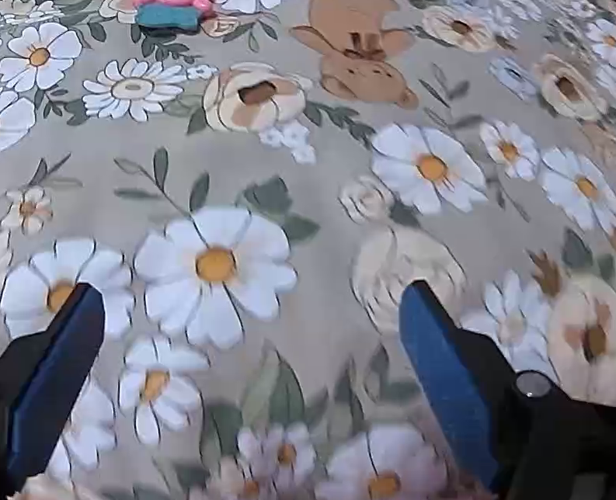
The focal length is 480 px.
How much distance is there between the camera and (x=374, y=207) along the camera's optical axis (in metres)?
0.278

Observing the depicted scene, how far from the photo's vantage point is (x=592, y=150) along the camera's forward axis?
0.345 m

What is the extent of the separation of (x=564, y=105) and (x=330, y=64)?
0.218 meters

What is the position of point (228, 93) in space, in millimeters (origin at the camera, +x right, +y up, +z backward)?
(-55, 110, -320)

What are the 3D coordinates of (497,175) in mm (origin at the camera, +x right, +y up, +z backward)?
(133, 47, -311)

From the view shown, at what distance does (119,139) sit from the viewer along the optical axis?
291mm

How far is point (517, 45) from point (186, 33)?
0.311 m

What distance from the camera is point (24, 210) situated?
25.1cm

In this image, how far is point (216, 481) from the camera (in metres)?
0.222

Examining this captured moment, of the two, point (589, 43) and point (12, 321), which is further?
point (589, 43)

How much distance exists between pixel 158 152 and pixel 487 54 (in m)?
0.294

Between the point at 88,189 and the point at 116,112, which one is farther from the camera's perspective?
the point at 116,112

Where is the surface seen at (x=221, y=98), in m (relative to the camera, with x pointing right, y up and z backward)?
(-0.060, 0.106, -0.317)

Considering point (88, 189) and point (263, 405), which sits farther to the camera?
point (88, 189)

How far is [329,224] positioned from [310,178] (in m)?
0.036

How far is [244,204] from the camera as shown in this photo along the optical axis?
0.270m

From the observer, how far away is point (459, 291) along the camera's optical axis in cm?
26.1

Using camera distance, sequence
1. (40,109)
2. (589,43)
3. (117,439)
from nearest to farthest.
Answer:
(117,439), (40,109), (589,43)

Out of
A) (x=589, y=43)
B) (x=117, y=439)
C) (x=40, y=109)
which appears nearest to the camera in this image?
(x=117, y=439)

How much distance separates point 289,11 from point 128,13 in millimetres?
144

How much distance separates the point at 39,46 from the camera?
0.325 metres

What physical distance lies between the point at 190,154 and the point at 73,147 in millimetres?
82

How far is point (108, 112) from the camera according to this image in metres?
0.304
